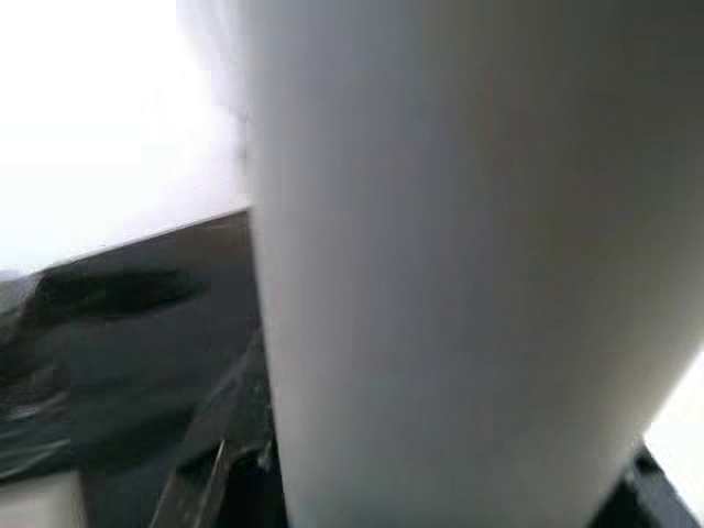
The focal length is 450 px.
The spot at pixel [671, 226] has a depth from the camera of 2 inches.
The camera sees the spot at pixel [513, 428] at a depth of 2 inches.
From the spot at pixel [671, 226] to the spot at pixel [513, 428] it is 1 inch.
